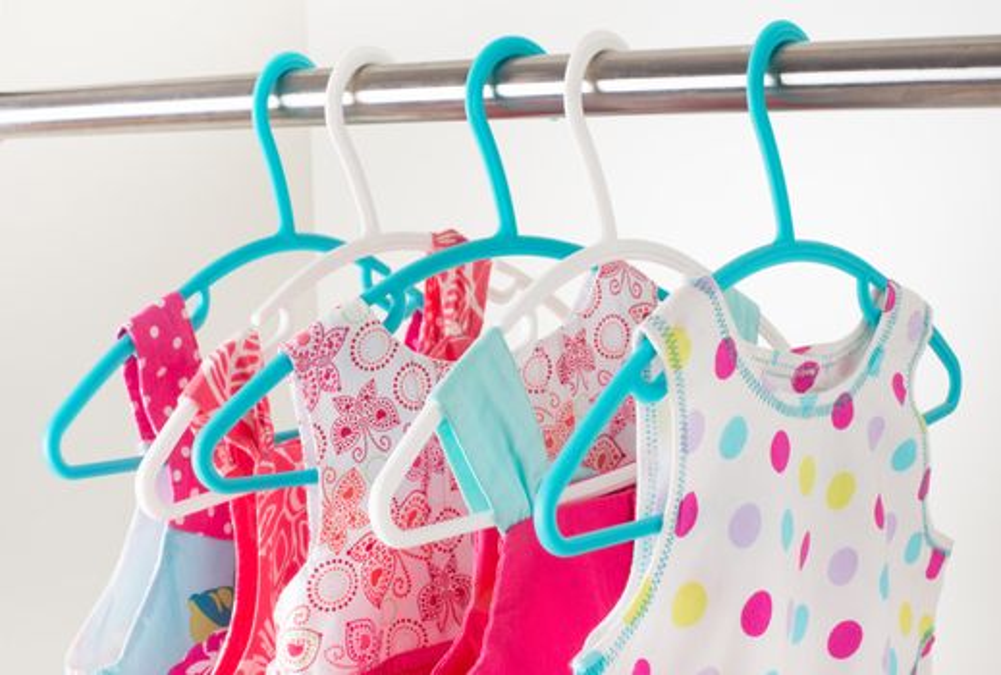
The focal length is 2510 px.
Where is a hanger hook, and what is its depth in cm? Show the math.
Pixel: (764, 122)
Endpoints: (766, 26), (778, 242)
Apparent span = √((778 − 766)² + (242 − 26)²) = 216 px
Physical span ≈ 7.9 cm
Depth = focal length × physical span ÷ apparent span = 2510 × 7.9 ÷ 216 = 91.8 cm
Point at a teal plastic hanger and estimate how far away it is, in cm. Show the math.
Pixel: (726, 280)
Endpoints: (560, 554), (803, 33)
Apparent span = √((803 − 560)² + (554 − 33)²) = 575 px
Physical span ≈ 19.8 cm
Depth = focal length × physical span ÷ apparent span = 2510 × 19.8 ÷ 575 = 86.4 cm
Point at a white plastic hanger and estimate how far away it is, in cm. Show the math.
Pixel: (527, 313)
Endpoints: (423, 544), (623, 43)
Apparent span = √((623 − 423)² + (544 − 43)²) = 539 px
Physical span ≈ 19.5 cm
Depth = focal length × physical span ÷ apparent span = 2510 × 19.5 ÷ 539 = 90.8 cm
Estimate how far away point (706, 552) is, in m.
0.89
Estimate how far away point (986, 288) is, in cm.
130.3
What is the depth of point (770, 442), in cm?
90.7
